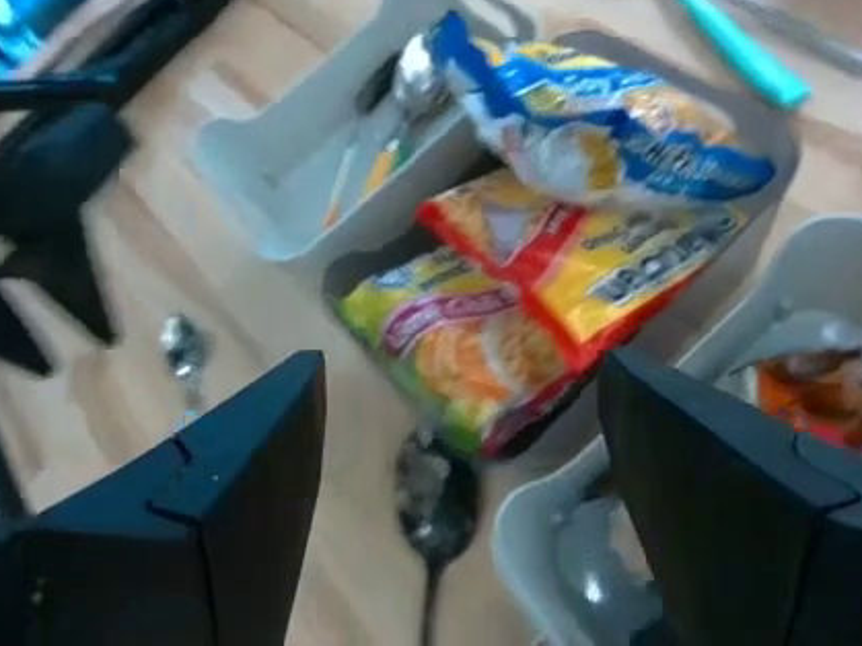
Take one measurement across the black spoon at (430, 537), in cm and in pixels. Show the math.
True size ~ 3.3 cm
Opposite edges: (406, 537), (472, 537)
Size in pixels = 472 - 406 = 66 px
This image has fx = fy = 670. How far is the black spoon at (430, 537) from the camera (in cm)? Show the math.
Depth = focal length * true size / size in pixels = 670 * 3.3 / 66 = 33.5 cm
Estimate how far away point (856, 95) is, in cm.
35.5
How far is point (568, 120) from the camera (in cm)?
25.4
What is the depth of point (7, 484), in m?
0.460
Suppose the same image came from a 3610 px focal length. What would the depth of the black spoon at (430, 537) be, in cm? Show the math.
Depth = focal length * true size / size in pixels = 3610 * 3.3 / 66 = 180.5 cm
